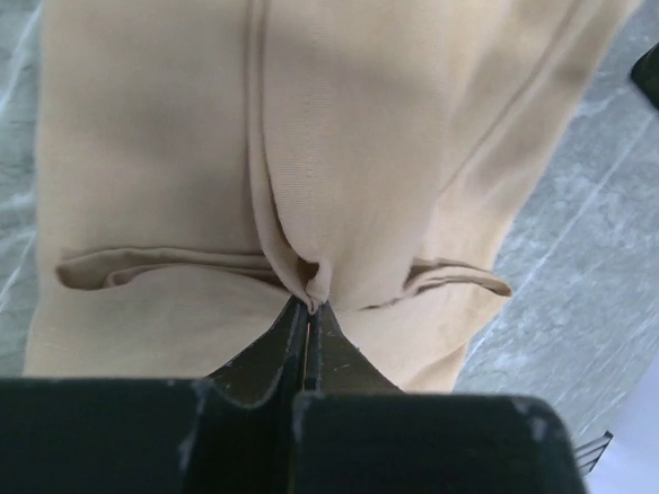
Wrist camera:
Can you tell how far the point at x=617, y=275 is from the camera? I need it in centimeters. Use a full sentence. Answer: As far as I can tell, the point at x=617, y=275 is 38.5 cm from the camera.
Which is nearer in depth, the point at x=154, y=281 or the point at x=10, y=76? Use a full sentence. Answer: Weighing the point at x=154, y=281 against the point at x=10, y=76 for camera distance, the nearer is the point at x=10, y=76.
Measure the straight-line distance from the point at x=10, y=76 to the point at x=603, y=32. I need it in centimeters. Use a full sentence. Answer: The vector from the point at x=10, y=76 to the point at x=603, y=32 has a length of 22.3 cm.
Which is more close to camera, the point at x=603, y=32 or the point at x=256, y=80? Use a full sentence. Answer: From the camera's viewpoint, the closer of the point at x=603, y=32 and the point at x=256, y=80 is the point at x=256, y=80.
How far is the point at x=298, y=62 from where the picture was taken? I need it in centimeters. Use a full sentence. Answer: The depth of the point at x=298, y=62 is 13.1 cm.
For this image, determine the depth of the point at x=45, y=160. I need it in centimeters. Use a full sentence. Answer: The depth of the point at x=45, y=160 is 11.5 cm.
